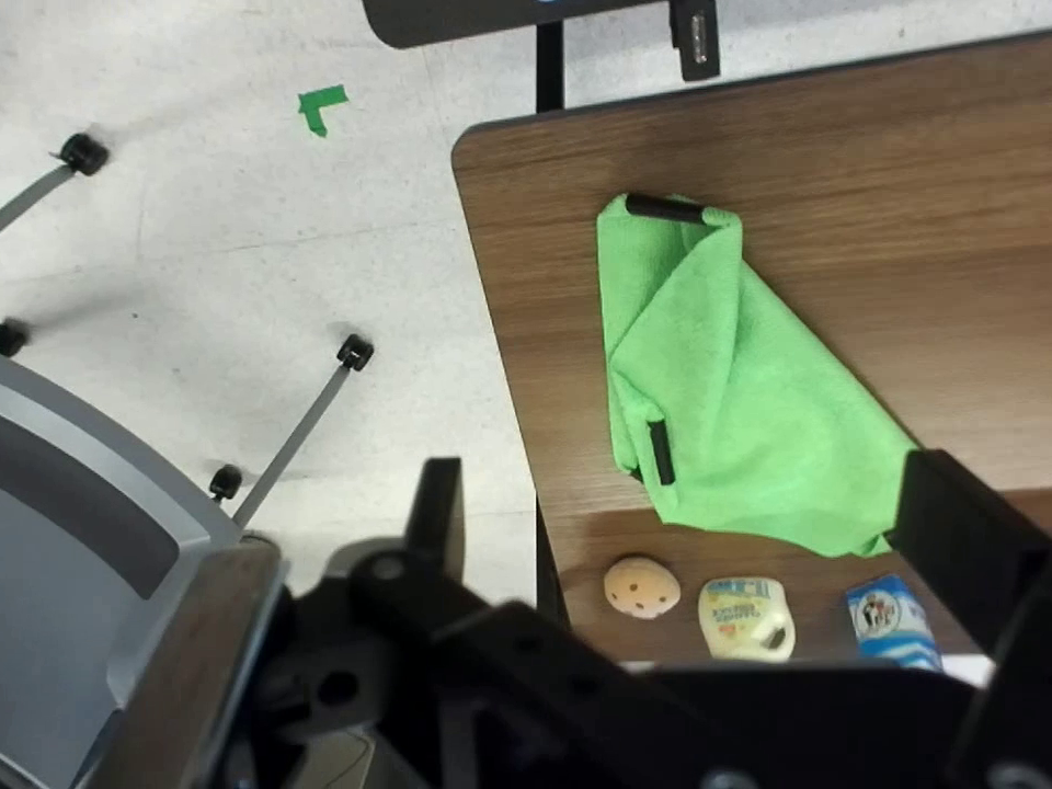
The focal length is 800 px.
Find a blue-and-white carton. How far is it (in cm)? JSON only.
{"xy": [894, 624], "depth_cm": 56.2}
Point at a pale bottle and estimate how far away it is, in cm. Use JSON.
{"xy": [745, 616], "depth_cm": 58.3}
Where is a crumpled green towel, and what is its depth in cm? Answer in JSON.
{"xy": [758, 439], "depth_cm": 52.7}
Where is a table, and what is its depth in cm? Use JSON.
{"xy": [942, 164], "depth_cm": 42.4}
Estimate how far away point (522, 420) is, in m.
0.559
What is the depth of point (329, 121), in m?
1.244
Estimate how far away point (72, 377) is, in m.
1.630
